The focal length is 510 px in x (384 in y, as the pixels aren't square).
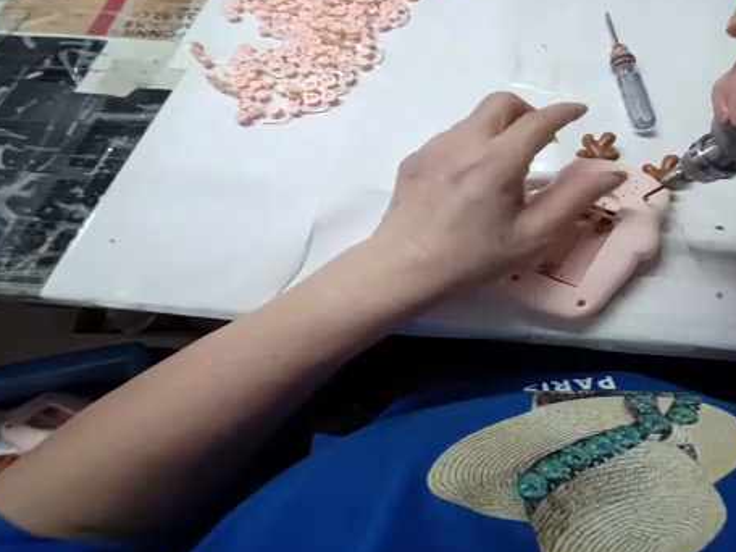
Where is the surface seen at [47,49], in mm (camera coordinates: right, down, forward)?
(-217, -211, 397)

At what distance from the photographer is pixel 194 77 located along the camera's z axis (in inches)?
14.02

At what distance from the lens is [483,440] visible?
216 mm

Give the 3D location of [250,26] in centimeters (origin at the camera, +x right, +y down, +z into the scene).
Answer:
(-8.3, -23.0, 35.6)

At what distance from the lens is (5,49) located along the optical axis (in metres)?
0.406

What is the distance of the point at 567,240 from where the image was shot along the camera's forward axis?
25.4cm

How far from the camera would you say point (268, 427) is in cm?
27.1

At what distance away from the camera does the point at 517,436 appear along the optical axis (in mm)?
216

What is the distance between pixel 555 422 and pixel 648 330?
3.20 inches

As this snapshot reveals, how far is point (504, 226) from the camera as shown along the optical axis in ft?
0.669

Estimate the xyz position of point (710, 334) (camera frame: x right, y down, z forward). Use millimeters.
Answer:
(175, 44, 240)

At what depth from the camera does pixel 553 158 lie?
279mm

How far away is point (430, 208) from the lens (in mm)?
209
